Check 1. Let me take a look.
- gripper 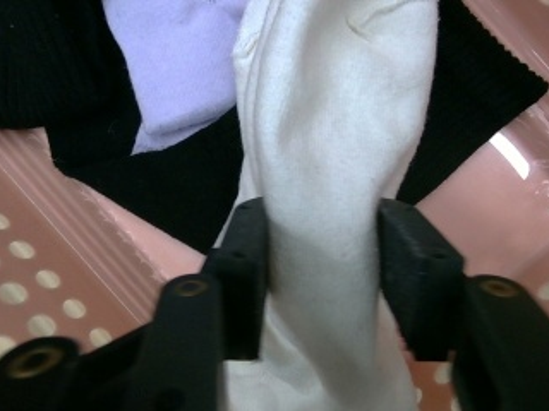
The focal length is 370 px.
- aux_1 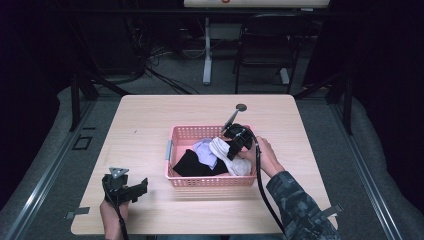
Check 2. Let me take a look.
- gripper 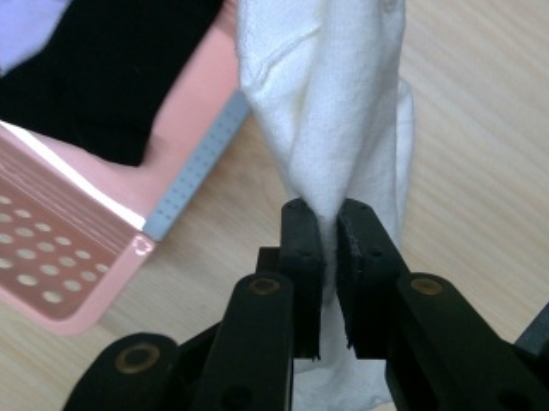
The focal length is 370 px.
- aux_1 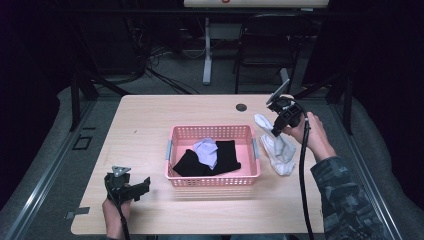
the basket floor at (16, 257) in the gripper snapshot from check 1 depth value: 6 inches
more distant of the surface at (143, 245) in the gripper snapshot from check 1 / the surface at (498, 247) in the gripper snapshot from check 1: The surface at (143, 245) in the gripper snapshot from check 1
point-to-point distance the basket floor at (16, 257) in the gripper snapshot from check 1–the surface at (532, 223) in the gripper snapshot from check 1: 8 inches
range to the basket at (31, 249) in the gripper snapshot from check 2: 8 inches
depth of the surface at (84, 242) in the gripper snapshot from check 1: 6 inches
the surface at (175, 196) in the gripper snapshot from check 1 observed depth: 5 inches
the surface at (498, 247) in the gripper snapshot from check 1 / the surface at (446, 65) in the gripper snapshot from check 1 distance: 3 inches
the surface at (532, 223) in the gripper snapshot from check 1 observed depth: 5 inches
